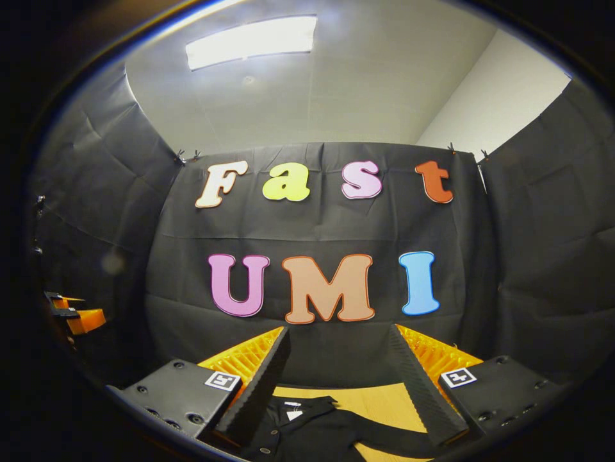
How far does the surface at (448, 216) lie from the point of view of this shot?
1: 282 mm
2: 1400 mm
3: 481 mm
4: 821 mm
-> 4
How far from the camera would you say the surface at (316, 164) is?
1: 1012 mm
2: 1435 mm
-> 1
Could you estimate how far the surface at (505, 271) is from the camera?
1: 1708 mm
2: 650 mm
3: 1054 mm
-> 2
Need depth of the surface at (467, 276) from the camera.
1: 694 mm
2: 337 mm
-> 1
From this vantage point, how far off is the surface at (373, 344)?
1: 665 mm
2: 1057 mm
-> 1
